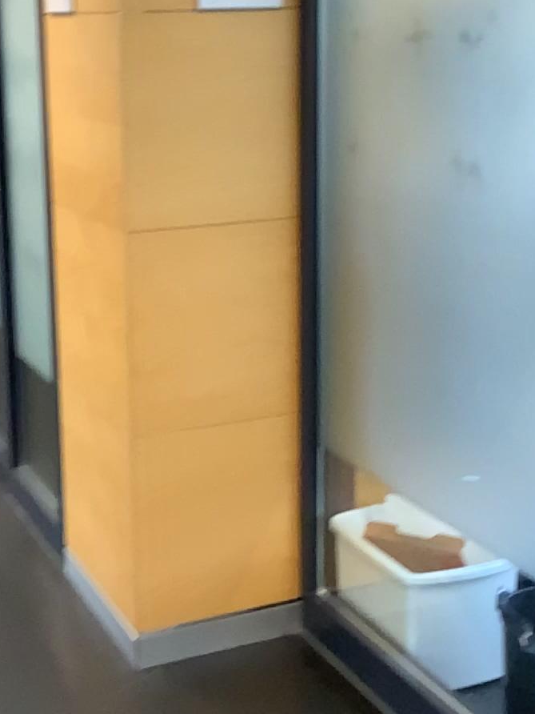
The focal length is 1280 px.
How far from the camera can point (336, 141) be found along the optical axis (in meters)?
3.13

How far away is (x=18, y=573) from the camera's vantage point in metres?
3.71

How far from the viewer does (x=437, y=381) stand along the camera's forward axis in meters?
2.64

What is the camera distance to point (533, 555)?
2.38 meters

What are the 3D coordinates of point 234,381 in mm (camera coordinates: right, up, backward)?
(-82, -58, -3128)

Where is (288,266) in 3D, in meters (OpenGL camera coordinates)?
(0.05, 0.22, -3.13)

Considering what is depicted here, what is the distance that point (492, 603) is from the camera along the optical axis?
298cm

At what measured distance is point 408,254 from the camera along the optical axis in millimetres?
2681

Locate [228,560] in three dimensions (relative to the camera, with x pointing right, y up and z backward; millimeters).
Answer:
(-100, -510, -3249)

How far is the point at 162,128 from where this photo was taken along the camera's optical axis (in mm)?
2888

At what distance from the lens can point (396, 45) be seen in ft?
9.28

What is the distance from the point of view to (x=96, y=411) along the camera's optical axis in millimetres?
3083

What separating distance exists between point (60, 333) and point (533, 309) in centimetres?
125
